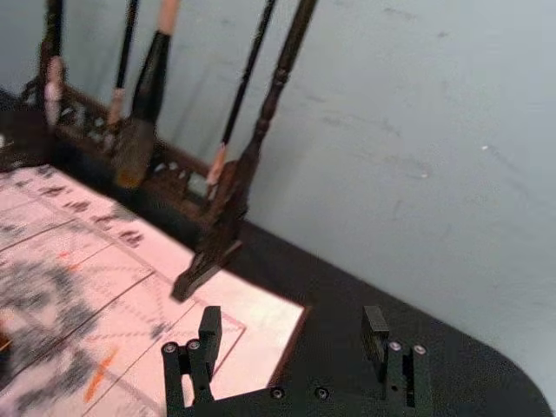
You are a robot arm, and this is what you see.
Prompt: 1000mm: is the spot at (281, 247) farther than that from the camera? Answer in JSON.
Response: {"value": false}

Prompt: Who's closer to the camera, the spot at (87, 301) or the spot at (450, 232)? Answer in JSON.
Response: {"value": "spot at (87, 301)"}

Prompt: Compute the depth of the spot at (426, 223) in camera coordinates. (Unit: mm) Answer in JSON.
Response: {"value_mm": 388}

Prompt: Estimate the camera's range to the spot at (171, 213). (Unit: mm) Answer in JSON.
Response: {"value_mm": 402}

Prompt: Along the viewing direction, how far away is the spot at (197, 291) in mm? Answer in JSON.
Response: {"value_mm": 316}

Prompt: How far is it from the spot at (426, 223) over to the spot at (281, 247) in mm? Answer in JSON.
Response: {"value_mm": 172}

